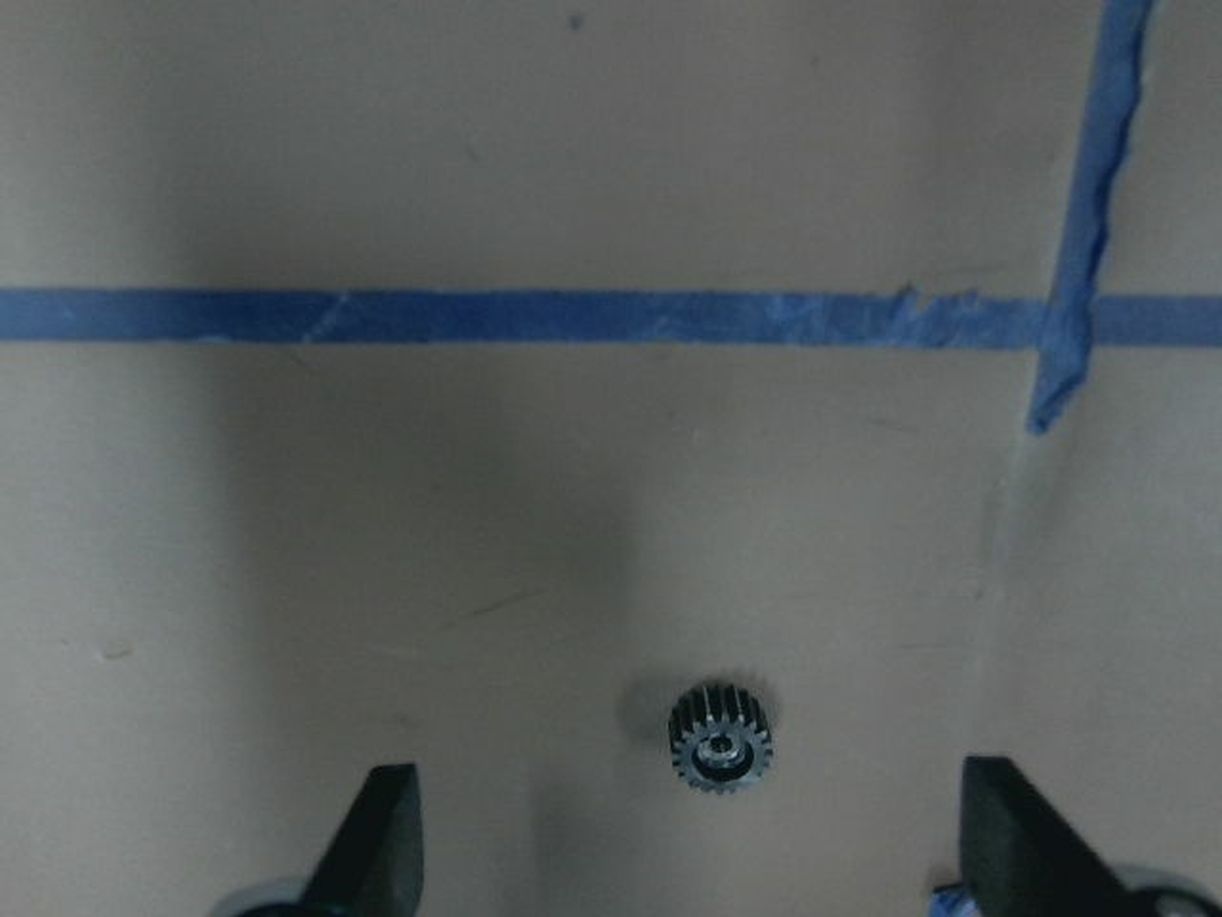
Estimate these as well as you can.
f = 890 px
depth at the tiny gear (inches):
7.4
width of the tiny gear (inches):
0.8
